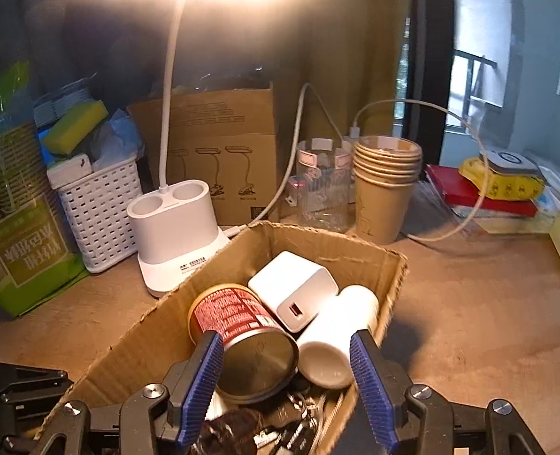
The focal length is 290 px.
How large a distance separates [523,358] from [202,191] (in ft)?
1.206

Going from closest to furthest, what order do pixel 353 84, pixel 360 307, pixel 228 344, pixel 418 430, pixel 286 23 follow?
pixel 418 430 < pixel 228 344 < pixel 360 307 < pixel 286 23 < pixel 353 84

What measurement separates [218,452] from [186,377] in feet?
0.183

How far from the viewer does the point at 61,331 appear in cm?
22.3

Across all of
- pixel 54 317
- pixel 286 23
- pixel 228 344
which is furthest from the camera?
pixel 286 23

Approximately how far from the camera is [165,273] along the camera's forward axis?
0.277m

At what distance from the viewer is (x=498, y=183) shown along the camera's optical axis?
324mm

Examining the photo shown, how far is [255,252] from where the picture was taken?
0.806 feet

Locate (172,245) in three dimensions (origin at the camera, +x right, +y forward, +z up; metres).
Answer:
(-0.113, 0.289, -0.017)

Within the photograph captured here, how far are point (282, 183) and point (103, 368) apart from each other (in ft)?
0.840

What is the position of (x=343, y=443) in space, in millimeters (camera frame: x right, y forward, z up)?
(42, 147, -140)

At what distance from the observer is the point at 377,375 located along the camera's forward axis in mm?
80

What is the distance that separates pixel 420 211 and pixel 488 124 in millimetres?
2024

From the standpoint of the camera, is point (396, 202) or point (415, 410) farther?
point (396, 202)

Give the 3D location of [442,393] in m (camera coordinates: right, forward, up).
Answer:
(0.124, 0.166, -0.122)

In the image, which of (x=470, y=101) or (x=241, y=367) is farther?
(x=470, y=101)

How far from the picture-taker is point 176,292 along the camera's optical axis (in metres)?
0.181

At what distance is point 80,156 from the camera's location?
0.761 ft

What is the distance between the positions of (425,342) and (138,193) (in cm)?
33.2

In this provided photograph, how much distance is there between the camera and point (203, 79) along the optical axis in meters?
0.340

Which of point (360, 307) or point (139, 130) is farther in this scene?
point (139, 130)

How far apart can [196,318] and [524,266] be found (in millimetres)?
377

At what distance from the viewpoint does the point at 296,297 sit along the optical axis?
0.611ft
